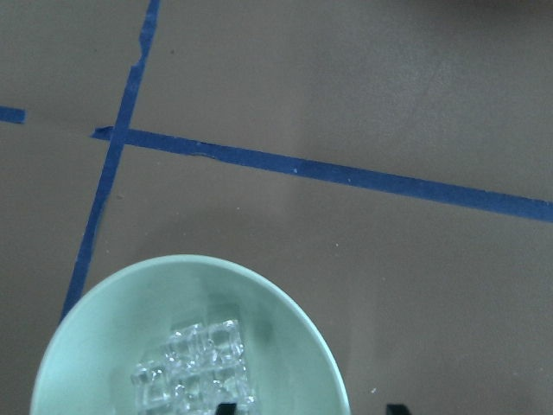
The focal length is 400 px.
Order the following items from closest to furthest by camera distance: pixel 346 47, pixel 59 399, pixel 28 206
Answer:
pixel 59 399
pixel 346 47
pixel 28 206

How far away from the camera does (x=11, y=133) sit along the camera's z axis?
25.9 cm

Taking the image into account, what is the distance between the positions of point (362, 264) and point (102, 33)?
21.8 cm

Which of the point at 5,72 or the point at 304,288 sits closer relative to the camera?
the point at 304,288

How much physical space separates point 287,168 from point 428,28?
0.357 feet

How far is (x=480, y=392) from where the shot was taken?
0.619 feet

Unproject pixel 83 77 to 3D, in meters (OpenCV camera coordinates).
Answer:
(-0.124, -0.083, 0.256)

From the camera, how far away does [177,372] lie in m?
0.20

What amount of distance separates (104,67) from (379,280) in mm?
212

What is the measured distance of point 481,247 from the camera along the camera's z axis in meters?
0.20

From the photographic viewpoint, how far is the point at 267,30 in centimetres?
23.7

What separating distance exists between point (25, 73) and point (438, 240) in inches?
10.94

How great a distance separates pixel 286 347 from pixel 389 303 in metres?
0.06

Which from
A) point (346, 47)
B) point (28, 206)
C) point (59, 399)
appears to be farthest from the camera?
point (28, 206)

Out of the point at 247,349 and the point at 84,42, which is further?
the point at 84,42

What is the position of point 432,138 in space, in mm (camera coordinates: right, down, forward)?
(81, -35, 210)

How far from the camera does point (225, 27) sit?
0.24 meters

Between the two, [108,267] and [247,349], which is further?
[108,267]

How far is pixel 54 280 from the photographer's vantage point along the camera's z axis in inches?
9.36

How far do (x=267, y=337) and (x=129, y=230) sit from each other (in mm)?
101

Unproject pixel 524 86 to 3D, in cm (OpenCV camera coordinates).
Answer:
(12.7, -6.2, 20.6)

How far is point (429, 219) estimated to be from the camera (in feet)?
0.67

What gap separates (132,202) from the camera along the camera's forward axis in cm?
23.6
